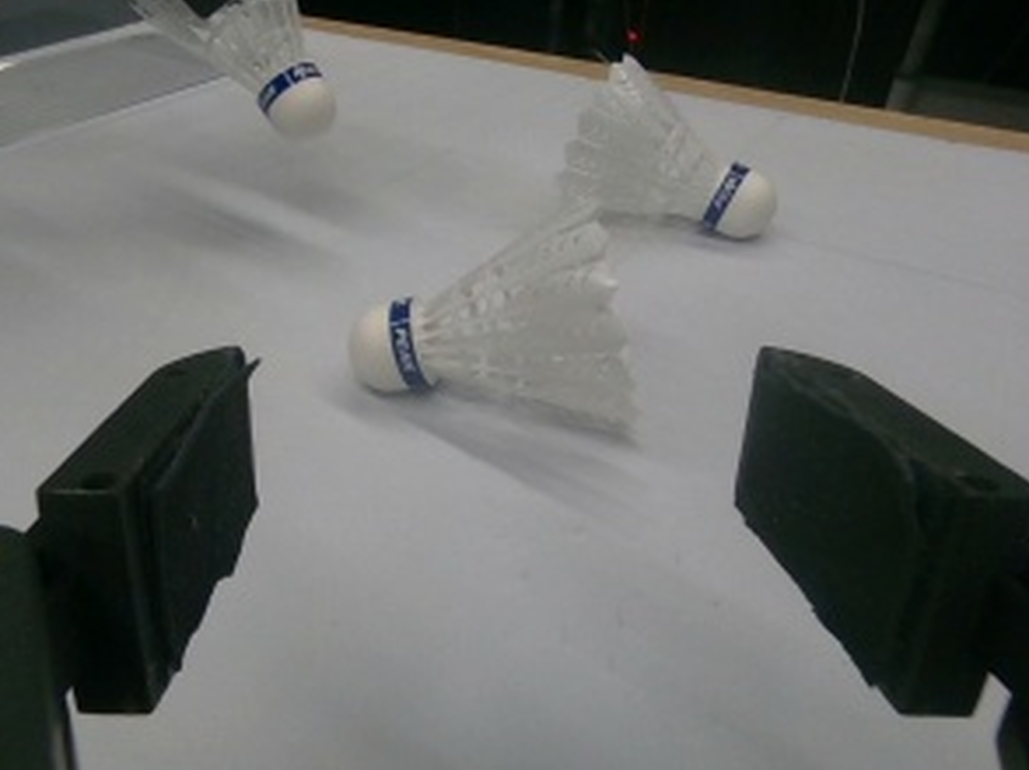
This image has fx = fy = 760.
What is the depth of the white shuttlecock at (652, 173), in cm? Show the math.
True size ~ 7.0 cm
Endpoints: (585, 112), (720, 234)
Size in pixels = sqrt((720 - 585)**2 + (234 - 112)**2) = 182 px
Depth = focal length * true size / size in pixels = 760 * 7.0 / 182 = 29.2 cm
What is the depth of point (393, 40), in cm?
56.6
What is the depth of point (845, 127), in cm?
39.0
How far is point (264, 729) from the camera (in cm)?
14.4
